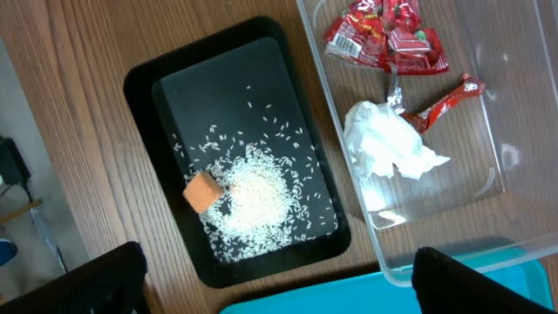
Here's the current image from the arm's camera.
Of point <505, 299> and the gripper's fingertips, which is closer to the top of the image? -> The gripper's fingertips.
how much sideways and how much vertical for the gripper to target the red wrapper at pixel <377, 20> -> Right 10.1 centimetres / up 7.2 centimetres.
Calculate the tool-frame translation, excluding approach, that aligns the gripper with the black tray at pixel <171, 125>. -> Left 13.3 centimetres / down 4.4 centimetres.
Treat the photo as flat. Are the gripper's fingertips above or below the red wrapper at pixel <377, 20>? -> Below.
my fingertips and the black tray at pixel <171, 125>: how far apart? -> 29.3 centimetres.
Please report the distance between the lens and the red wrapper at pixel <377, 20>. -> 29.4 centimetres.
